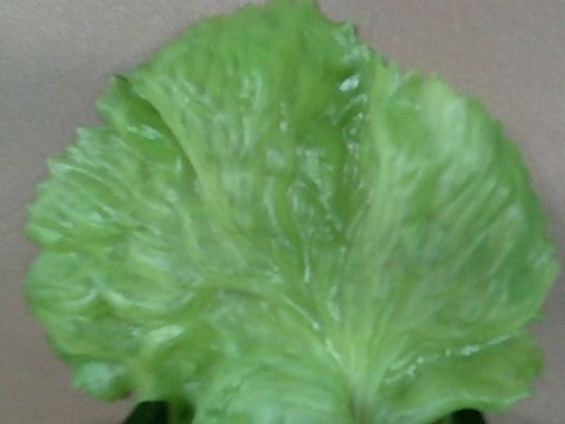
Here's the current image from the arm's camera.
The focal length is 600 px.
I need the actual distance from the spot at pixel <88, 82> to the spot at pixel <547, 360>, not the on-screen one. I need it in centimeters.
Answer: ~13.1 cm.
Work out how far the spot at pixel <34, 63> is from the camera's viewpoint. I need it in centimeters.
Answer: ~14.7 cm.
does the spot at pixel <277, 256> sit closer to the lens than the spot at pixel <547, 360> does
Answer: Yes.
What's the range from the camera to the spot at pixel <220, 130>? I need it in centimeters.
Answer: ~12.4 cm.
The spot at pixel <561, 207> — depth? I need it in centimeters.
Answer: ~13.8 cm.
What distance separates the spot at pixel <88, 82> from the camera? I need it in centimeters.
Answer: ~14.6 cm.
